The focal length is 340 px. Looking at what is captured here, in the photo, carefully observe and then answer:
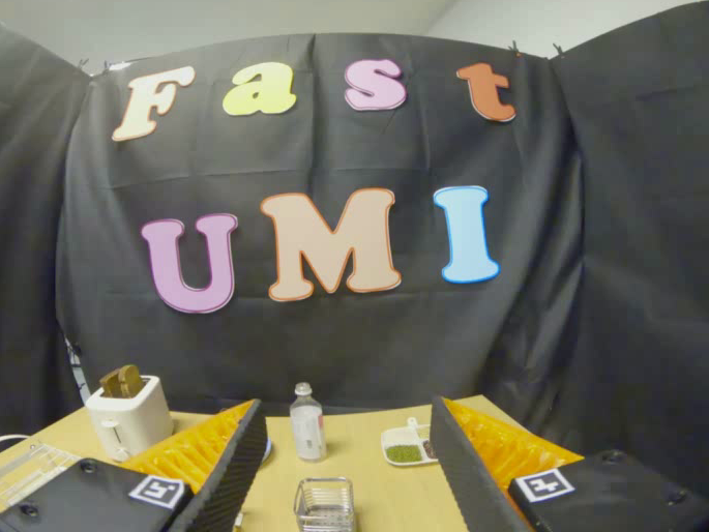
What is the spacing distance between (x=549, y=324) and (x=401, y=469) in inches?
26.94

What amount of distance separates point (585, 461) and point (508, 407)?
103.2cm

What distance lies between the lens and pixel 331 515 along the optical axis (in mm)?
375

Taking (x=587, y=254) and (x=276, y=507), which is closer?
(x=276, y=507)

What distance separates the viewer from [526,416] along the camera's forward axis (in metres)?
0.889

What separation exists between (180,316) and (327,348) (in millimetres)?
448

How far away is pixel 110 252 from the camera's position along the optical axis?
891mm

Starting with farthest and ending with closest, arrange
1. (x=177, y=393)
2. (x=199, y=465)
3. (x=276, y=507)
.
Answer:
(x=177, y=393) → (x=276, y=507) → (x=199, y=465)

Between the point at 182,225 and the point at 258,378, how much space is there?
564 mm

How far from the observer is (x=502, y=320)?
91.2cm

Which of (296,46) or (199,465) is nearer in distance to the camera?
(199,465)

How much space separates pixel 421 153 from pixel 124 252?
39.19 inches

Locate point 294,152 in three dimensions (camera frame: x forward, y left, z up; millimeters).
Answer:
(952, 178, 389)

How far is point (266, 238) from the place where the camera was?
0.928 metres

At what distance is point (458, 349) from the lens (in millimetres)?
911

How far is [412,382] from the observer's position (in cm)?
90.7

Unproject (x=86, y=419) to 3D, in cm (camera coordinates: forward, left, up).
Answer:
(64.5, 77.8, -50.8)

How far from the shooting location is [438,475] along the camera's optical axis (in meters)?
0.504

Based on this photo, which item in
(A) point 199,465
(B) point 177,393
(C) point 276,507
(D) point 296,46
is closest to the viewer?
(A) point 199,465

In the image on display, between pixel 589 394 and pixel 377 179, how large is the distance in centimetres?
103.8

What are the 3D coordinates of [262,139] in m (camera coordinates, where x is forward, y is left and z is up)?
(0.951, 0.282, 0.448)

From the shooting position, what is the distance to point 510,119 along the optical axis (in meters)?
1.020

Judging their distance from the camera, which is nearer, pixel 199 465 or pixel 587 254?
pixel 199 465
